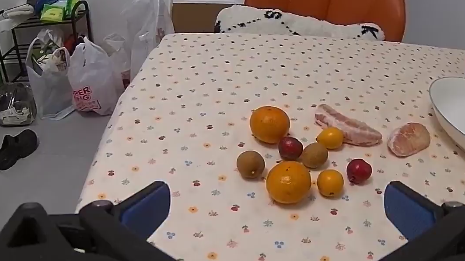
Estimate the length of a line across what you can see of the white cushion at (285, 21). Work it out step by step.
Actual size ≈ 45.8 cm
Edges: (216, 18), (379, 26)
Size in the image = √((379 − 216)² + (26 − 18)²) = 163 px
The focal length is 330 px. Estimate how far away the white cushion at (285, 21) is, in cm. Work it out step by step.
Depth = focal length × actual size ÷ size in the image = 330 × 45.8 ÷ 163 = 92.7 cm
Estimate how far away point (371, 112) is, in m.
0.427
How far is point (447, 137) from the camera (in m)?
0.395
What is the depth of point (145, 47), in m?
1.525
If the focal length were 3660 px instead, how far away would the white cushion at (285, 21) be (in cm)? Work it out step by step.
Depth = focal length × actual size ÷ size in the image = 3660 × 45.8 ÷ 163 = 1028.4 cm
